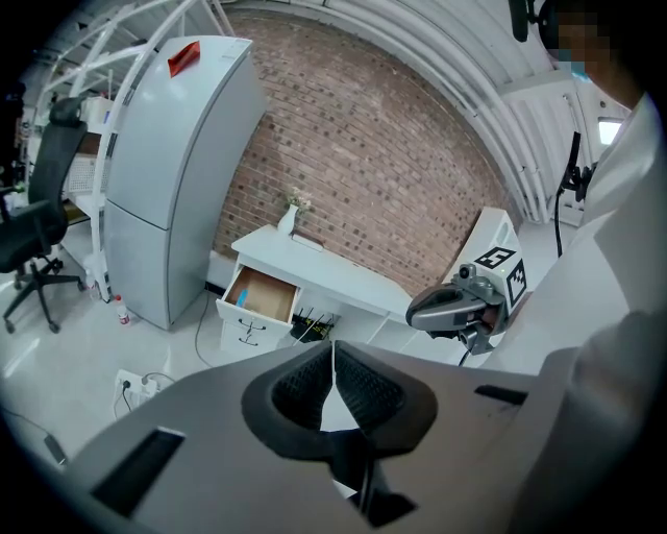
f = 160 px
> From where this photo was taken, how far away is the surface at [386, 339]?
About 1.217 meters
> What's the depth to the surface at [273, 323]?
About 0.606 meters
> Estimate depth: the surface at [220, 233].
About 1.128 meters
